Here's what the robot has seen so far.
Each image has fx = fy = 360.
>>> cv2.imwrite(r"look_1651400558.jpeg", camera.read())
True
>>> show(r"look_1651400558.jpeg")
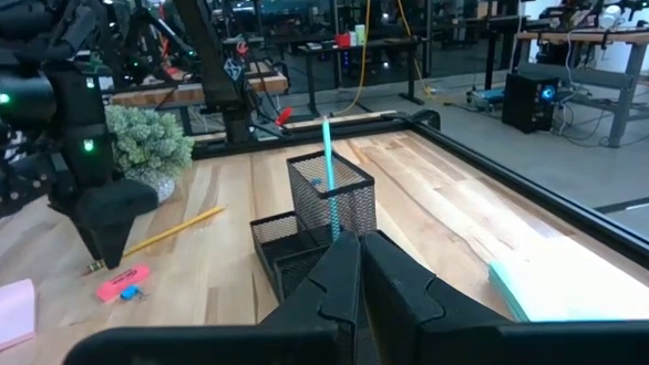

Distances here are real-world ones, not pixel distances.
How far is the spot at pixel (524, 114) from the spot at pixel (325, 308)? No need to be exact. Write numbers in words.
Three thousand six hundred eighty-three millimetres.
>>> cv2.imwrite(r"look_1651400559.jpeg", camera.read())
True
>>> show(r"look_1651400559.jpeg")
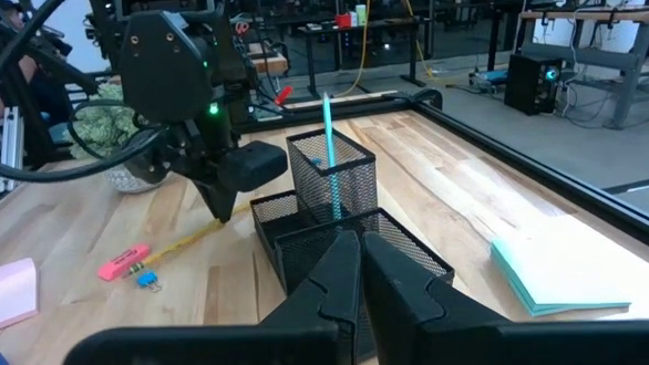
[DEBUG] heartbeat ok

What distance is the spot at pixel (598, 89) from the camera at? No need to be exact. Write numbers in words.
Three thousand two hundred five millimetres.
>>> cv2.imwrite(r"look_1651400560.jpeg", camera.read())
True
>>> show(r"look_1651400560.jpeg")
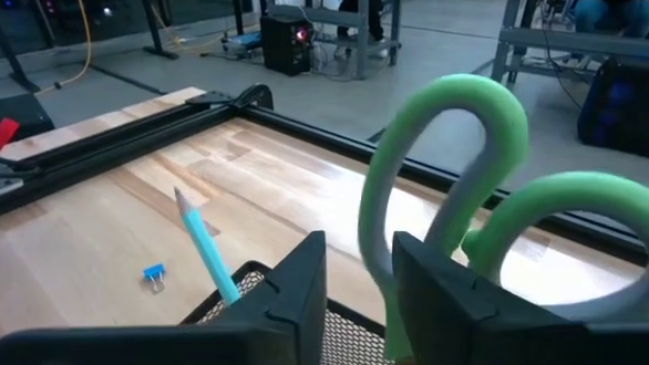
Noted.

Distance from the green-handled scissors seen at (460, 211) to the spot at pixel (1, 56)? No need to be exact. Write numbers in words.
Four thousand five hundred fifty-five millimetres.
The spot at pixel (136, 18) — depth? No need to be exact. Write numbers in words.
Four thousand two hundred thirty-eight millimetres.
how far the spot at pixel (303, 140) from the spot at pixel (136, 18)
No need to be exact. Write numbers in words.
Four thousand seven hundred twelve millimetres.
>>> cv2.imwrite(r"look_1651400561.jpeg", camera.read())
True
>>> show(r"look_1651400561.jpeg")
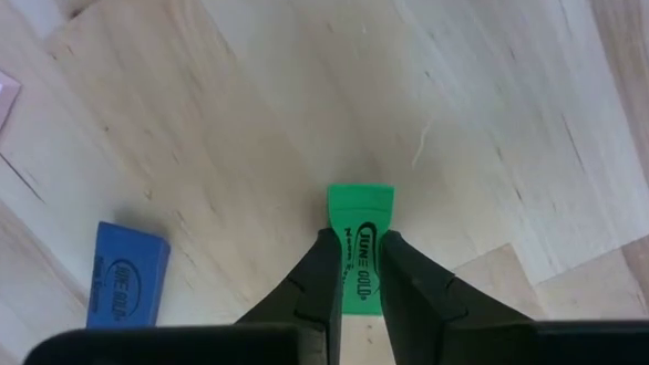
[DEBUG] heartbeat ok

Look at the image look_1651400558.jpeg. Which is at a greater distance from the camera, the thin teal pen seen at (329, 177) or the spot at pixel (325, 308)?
The thin teal pen seen at (329, 177).
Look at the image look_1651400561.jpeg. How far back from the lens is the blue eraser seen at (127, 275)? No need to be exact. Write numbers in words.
One hundred sixteen millimetres.
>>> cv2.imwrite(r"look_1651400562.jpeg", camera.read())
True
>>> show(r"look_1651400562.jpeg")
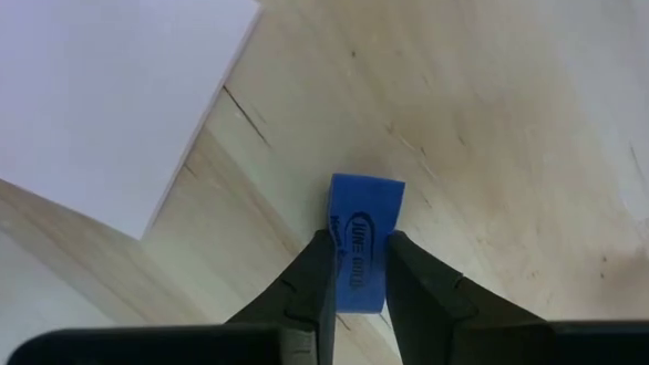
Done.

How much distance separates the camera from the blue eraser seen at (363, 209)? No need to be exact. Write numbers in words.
One hundred millimetres.
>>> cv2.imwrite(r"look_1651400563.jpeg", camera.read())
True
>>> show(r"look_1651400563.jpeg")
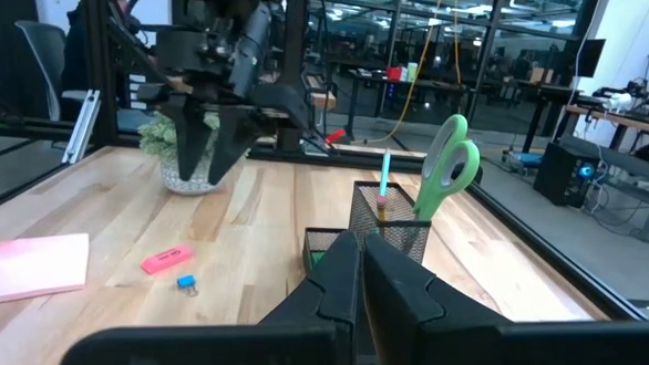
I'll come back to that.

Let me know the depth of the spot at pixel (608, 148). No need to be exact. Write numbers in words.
Three thousand one hundred sixty-seven millimetres.
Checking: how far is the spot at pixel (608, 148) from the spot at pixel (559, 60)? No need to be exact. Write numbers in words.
One thousand millimetres.
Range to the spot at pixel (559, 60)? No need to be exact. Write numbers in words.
Three thousand four hundred ninety-seven millimetres.
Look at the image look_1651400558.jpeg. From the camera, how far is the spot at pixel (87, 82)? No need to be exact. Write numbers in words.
Three hundred thirty-five millimetres.
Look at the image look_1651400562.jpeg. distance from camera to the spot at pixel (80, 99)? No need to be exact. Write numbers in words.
Ninety-two millimetres.
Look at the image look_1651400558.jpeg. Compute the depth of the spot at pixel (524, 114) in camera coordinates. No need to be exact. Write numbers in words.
Three thousand two hundred five millimetres.
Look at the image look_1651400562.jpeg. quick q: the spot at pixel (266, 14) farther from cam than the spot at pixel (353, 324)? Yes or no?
No.
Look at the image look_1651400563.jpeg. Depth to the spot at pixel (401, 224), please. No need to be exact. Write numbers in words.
Three hundred twenty-three millimetres.
